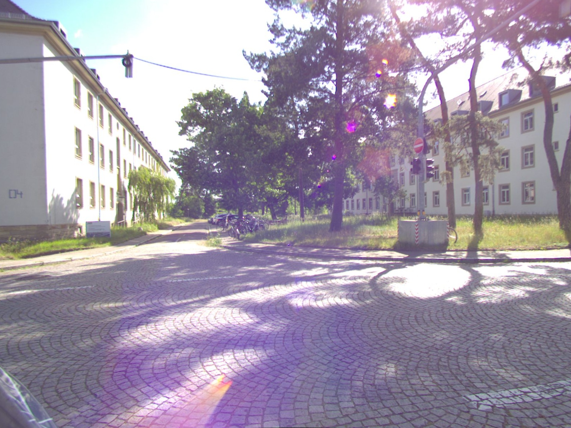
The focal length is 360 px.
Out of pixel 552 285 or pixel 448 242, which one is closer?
pixel 552 285

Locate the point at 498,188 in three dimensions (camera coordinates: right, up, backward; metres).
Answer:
(23.47, 2.73, -38.27)

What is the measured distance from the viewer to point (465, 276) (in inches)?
306

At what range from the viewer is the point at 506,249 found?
12.3 metres

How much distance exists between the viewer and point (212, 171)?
31.3 meters

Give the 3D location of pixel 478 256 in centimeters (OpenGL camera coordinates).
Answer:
(607, -131, -1099)

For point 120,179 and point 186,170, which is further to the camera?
point 120,179

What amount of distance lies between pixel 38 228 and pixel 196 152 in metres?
14.3

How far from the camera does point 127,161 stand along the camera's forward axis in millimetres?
41847

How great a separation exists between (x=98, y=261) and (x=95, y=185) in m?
19.3

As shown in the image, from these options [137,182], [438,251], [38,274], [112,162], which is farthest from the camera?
[137,182]

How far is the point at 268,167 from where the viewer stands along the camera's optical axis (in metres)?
15.5

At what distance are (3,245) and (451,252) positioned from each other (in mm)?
22842

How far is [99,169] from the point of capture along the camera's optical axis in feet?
101

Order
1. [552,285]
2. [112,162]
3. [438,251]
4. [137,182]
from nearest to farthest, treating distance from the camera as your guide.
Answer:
[552,285]
[438,251]
[112,162]
[137,182]

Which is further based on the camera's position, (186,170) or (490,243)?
(186,170)

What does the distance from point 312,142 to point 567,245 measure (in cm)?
1075

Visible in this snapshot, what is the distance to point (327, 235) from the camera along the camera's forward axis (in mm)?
18311

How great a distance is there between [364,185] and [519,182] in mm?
26371

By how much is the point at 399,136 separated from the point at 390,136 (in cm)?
76

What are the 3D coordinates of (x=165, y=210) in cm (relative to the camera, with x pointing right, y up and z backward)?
(-1397, 44, -4223)

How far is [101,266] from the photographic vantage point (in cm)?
1125

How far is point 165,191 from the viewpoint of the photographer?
39.9 metres
